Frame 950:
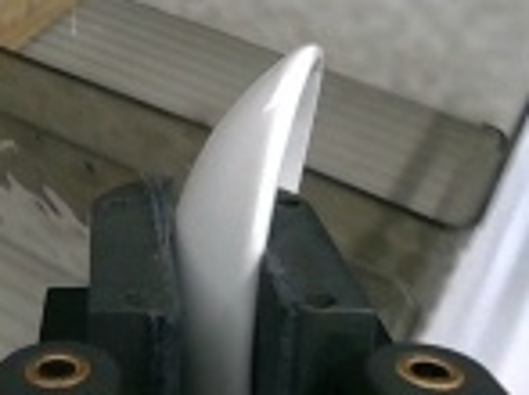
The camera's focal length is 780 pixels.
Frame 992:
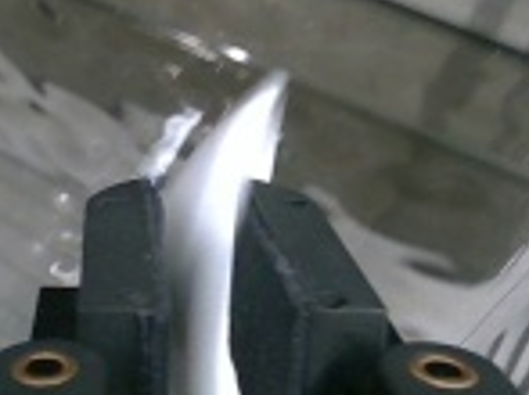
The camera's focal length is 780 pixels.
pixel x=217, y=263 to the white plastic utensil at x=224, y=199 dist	9 mm
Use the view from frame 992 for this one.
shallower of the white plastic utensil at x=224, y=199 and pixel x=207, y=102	The white plastic utensil at x=224, y=199
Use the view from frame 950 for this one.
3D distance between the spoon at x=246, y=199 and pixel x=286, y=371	24 mm
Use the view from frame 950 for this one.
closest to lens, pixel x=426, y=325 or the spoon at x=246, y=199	The spoon at x=246, y=199
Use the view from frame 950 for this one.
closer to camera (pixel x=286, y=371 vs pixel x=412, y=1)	Pixel x=286, y=371
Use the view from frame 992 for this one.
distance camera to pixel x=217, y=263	98 mm
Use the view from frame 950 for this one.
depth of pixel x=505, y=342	314 mm
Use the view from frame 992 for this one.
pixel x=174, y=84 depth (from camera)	167 mm
